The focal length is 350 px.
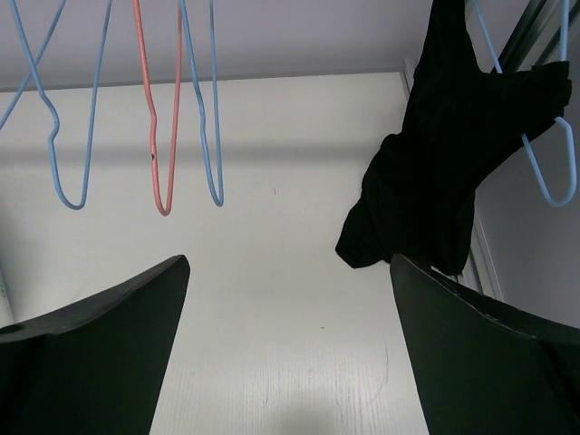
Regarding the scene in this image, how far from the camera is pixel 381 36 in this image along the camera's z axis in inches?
27.55

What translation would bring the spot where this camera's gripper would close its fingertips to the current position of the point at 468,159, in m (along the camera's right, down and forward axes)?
(0.184, -0.082, 0.214)

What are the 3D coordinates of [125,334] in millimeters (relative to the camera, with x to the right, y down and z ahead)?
(-45, 31, 96)

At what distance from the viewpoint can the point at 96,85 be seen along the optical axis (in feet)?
2.442

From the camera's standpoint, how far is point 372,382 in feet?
1.535

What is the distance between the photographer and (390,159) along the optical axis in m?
0.585

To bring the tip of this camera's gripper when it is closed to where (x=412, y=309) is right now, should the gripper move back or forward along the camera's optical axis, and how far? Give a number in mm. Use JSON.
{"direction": "back", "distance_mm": 24}

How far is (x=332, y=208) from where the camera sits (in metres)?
0.595

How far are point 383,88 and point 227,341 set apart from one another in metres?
0.570

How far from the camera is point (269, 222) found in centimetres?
58.8

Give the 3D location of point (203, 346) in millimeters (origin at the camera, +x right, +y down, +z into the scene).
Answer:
(-124, 176, 499)

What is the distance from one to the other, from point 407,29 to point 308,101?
235mm

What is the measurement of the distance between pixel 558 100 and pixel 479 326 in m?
0.230

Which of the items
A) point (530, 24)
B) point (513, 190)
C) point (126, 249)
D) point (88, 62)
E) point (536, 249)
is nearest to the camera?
point (530, 24)

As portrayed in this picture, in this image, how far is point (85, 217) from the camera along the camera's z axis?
609mm

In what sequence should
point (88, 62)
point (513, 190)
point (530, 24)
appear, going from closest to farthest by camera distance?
1. point (530, 24)
2. point (513, 190)
3. point (88, 62)

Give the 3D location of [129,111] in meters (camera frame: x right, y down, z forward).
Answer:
(-0.334, -0.229, 0.725)

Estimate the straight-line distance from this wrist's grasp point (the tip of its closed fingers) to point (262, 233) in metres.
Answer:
0.433

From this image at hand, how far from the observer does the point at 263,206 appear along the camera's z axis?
60.4cm

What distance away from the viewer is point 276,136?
0.674 metres

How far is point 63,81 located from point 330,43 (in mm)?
588

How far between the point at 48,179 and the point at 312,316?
54.6 cm

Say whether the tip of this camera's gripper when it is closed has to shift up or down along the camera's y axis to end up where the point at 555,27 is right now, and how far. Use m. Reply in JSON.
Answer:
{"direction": "up", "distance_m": 0.190}

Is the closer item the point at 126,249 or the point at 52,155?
the point at 126,249

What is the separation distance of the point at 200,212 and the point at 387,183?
1.022 ft

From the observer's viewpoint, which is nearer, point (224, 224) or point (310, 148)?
point (224, 224)

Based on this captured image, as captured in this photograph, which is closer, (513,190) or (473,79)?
(473,79)
